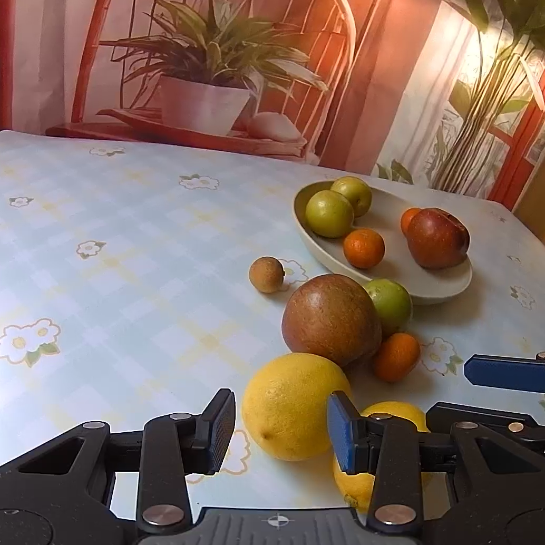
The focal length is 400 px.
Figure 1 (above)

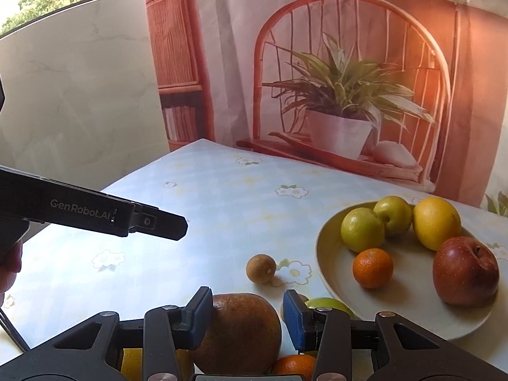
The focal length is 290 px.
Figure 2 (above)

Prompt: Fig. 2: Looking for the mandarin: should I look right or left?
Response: Right

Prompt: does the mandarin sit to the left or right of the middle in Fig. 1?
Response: Right

